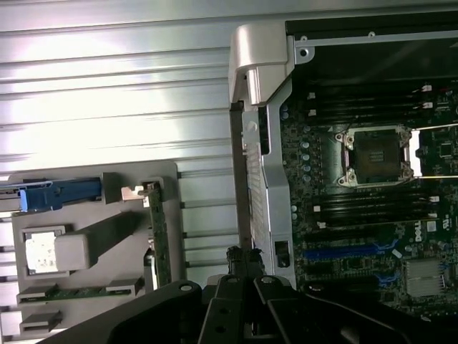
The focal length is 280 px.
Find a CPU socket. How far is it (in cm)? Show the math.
Pixel: (376, 160)
Endpoints: (342, 158), (408, 154)
Size in pixels = sqrt((408 - 342)^2 + (158 - 154)^2) = 66 px
True size: about 8.3 cm
Distance = focal length * true size / size in pixels = 280 * 8.3 / 66 = 35.2 cm
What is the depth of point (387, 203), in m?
0.353
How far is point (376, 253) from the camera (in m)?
0.355
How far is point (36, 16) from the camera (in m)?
0.363
